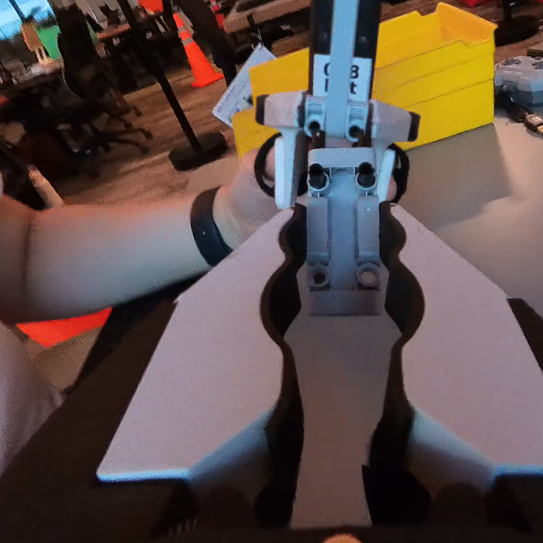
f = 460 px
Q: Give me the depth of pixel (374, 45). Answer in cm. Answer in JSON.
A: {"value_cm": 28.6}
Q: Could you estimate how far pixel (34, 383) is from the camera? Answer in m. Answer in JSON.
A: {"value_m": 0.355}
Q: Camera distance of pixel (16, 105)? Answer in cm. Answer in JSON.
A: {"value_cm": 365.2}
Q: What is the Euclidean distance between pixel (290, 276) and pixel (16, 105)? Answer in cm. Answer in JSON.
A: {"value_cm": 415.9}
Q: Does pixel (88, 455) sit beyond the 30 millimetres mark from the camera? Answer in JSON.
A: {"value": true}
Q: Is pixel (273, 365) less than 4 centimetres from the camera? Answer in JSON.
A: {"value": false}
